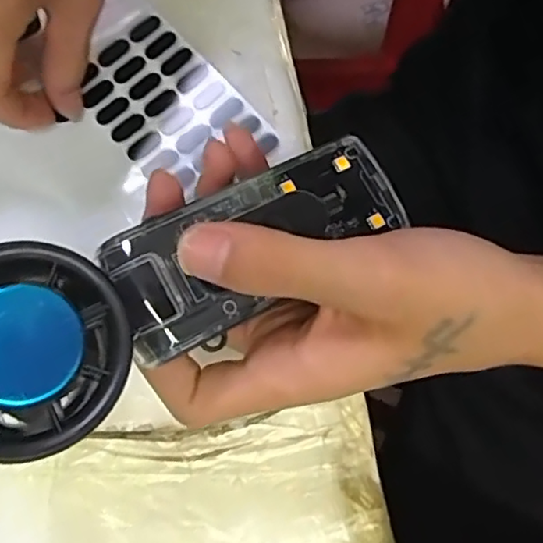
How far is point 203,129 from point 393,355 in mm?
147

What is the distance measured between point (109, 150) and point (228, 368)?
0.426ft

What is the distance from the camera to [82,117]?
0.284 m

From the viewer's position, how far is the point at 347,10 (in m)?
1.145

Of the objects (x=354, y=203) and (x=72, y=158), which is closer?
(x=354, y=203)

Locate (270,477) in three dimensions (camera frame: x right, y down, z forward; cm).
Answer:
(-0.1, 8.1, 25.0)

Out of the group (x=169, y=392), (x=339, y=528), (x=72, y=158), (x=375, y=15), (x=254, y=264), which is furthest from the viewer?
(x=375, y=15)

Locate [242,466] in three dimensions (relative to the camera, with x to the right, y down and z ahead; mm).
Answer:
(-12, 77, 250)

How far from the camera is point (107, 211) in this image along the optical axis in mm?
272

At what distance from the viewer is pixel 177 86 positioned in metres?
0.289

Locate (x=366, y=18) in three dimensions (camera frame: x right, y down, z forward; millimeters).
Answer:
(179, -480, 1142)

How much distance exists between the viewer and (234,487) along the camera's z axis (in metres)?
0.247

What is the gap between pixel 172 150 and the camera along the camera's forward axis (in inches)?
11.10

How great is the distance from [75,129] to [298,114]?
10.7cm

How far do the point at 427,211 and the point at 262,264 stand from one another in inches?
9.52

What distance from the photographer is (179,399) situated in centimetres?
21.2

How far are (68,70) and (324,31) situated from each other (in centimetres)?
97.1

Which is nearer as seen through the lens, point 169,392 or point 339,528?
point 169,392

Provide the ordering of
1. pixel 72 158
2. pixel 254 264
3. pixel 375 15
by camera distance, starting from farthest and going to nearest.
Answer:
pixel 375 15, pixel 72 158, pixel 254 264

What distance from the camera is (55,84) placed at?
260 millimetres

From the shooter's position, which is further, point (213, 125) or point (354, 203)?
point (213, 125)

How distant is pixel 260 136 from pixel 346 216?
81mm

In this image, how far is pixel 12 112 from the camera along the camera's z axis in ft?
0.811
